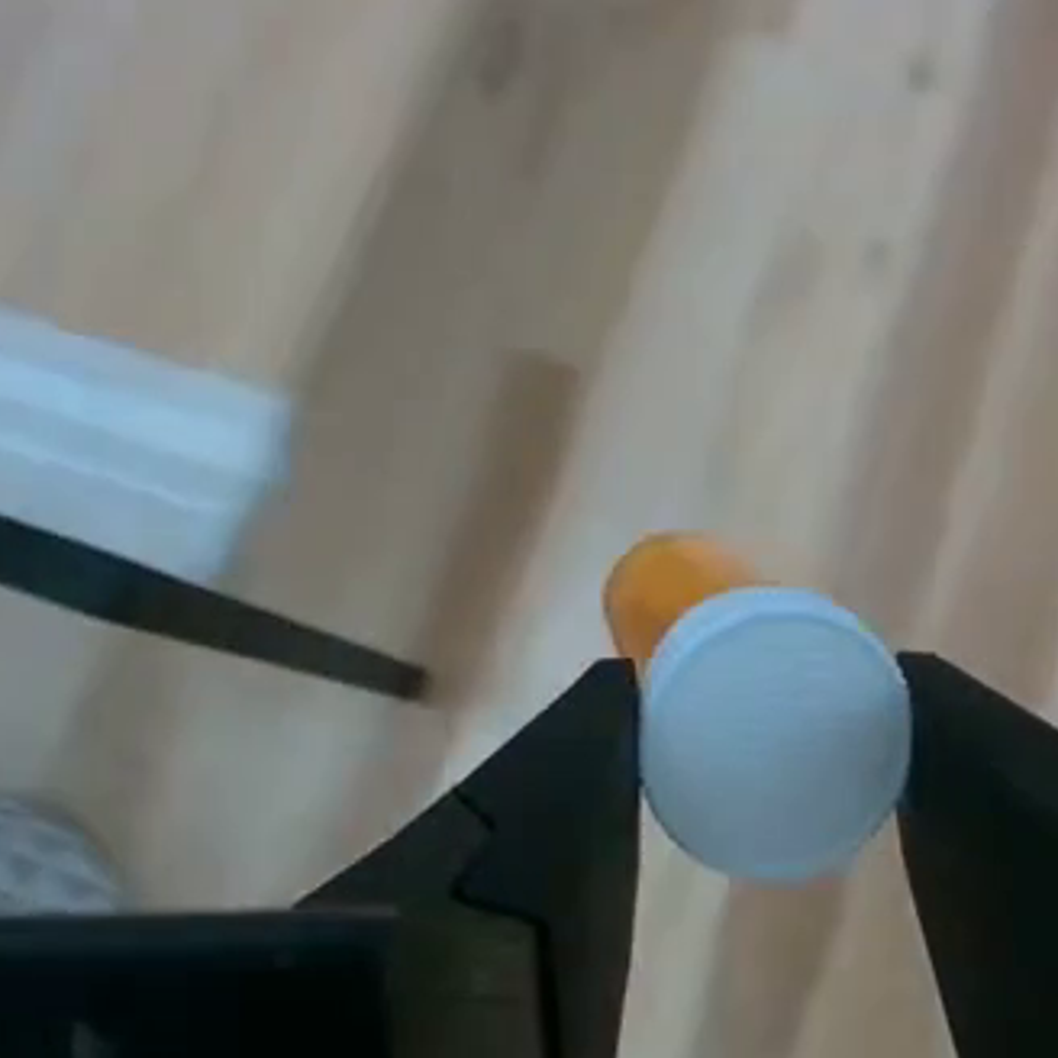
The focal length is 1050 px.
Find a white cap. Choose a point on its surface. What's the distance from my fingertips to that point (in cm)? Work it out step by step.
Where the fingertips would meet: at (759, 708), depth ≈ 11.0 cm
White cap: at (775, 691), depth ≈ 9.8 cm
Ahead = object depth - fingertip depth = 9.8 - 11.0 = -1.2 cm
Right of the fingertips ≈ 0.0 cm
Down from the fingertips ≈ -0.4 cm
Total distance = sqrt(ahead^2 + right^2 + down^2) = sqrt((-1.2)^2 + 0.0^2 + (-0.4)^2) = 1.3 cm
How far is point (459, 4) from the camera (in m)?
0.233
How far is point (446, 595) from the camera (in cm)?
35.2
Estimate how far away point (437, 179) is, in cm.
39.1
